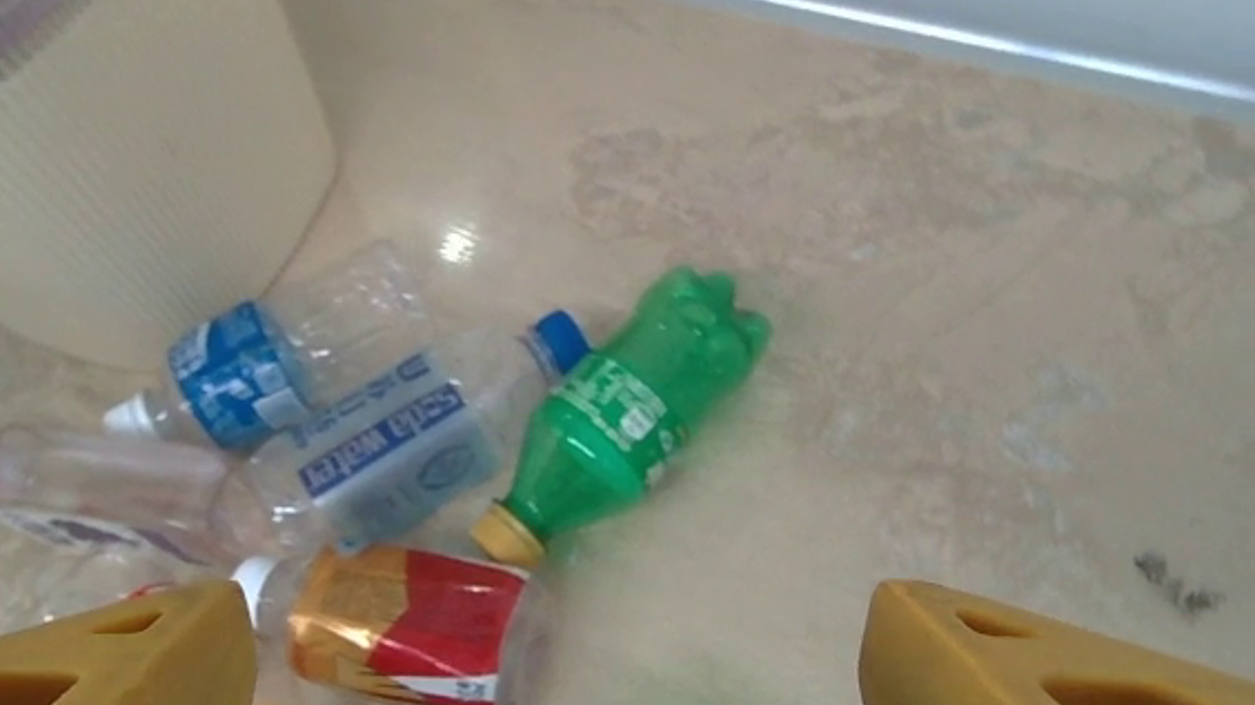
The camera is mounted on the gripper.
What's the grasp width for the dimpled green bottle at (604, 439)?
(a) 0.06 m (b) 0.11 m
a
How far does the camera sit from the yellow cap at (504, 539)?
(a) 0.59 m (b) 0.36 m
b
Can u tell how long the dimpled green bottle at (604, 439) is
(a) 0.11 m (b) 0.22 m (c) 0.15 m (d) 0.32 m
c
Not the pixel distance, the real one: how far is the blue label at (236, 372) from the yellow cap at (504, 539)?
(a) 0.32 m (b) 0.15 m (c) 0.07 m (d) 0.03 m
b
